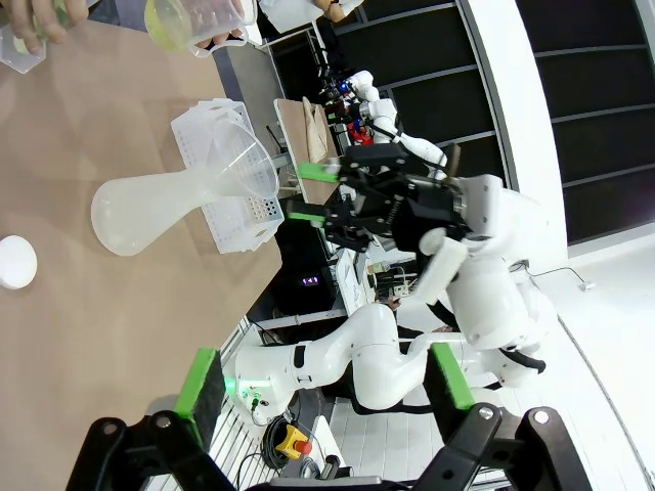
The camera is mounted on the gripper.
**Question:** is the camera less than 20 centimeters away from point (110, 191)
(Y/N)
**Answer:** N

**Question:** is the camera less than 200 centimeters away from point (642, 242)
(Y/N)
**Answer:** N

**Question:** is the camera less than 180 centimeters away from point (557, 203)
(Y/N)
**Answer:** N

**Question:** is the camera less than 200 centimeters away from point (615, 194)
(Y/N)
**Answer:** N

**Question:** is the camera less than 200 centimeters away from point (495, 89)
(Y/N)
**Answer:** N

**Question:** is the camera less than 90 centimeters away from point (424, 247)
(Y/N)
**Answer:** Y

